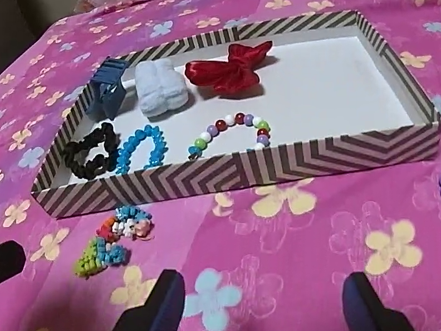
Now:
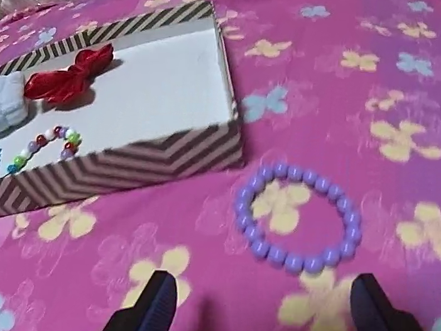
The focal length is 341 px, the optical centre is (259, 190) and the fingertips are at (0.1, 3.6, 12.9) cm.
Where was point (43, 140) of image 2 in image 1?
[223, 125]
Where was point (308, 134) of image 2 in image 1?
out of view
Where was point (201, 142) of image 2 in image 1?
[415, 137]
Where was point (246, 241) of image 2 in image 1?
out of view
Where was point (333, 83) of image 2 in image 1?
out of view
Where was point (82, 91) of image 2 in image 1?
[253, 82]
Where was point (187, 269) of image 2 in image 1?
[415, 237]
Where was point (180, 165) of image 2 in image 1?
[393, 155]
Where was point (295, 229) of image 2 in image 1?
out of view
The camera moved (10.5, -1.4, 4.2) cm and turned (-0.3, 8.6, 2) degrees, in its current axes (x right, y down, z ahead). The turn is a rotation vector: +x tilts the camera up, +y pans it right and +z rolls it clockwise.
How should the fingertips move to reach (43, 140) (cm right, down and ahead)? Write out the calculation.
Match in image 1: (223, 125)
Lens distortion: too large to triangulate
Estimated depth ≈ 24.3 cm
Right of the camera ≈ -18.2 cm
Down from the camera ≈ -4.1 cm
Offset = (right, down, depth) - fingertips = (-18.2, -4.1, 24.3) - (0.1, 3.6, 12.9) = (-18.3, -7.7, 11.4) cm
Between the fingers? no
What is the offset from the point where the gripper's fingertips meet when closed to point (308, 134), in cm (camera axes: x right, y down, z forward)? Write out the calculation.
Match in image 1: out of view, so can't triangulate
Estimated depth ≈ 22.2 cm
Right of the camera = (x - centre x) · depth / focal length = (308 - 259) · 22.2 / 341 = 3.2 cm
Down from the camera = (y - centre y) · depth / focal length = (134 - 190) · 22.2 / 341 = -3.6 cm
Offset = (right, down, depth) - fingertips = (3.2, -3.6, 22.2) - (0.1, 3.6, 12.9) = (3.1, -7.2, 9.3) cm
Between the fingers? no
